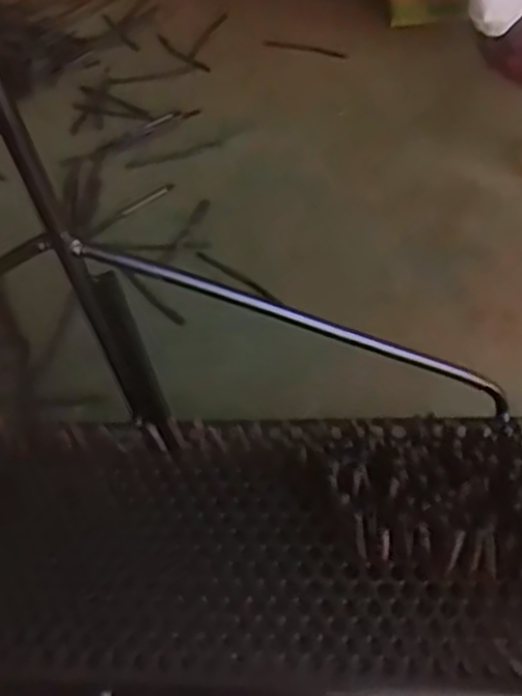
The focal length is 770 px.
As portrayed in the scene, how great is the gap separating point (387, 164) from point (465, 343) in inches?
7.74

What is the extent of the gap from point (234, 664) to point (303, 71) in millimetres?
604

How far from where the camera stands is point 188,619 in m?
0.402

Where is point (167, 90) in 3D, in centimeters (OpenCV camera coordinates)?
(-9.8, -26.9, 78.9)

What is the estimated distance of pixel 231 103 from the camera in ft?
2.504

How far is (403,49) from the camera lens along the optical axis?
0.791 meters

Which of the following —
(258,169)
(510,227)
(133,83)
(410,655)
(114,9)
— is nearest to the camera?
(410,655)

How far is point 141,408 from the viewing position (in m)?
0.441

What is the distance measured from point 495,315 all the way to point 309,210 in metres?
0.179

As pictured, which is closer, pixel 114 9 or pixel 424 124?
pixel 424 124

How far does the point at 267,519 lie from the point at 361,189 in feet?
1.131

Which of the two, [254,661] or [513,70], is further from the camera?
[513,70]

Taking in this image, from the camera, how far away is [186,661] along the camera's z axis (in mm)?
388

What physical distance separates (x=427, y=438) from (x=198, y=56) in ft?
1.785

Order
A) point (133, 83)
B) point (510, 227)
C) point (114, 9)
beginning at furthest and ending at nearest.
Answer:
point (114, 9)
point (133, 83)
point (510, 227)

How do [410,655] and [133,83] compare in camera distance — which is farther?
[133,83]

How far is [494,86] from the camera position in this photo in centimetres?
72.7

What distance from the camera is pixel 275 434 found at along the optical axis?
456mm

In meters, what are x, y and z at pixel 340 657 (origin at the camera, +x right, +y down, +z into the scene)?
(0.038, 0.144, 0.380)

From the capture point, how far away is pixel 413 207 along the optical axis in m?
0.657

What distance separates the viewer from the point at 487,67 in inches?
29.28

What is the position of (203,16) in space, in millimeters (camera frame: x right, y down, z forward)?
(-64, -373, 836)

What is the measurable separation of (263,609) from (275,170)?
41.7cm
